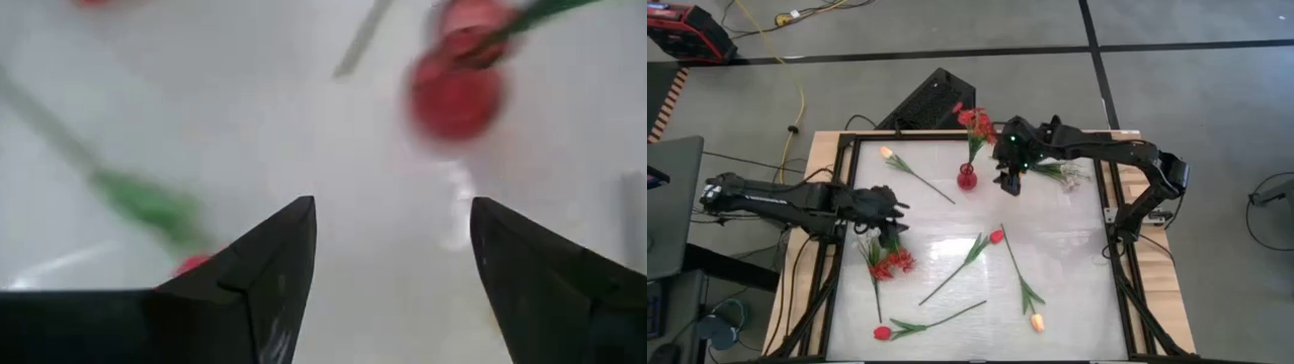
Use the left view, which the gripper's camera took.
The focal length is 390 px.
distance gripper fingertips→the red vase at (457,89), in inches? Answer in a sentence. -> The Euclidean distance from the gripper fingertips to the red vase at (457,89) is 8 in.
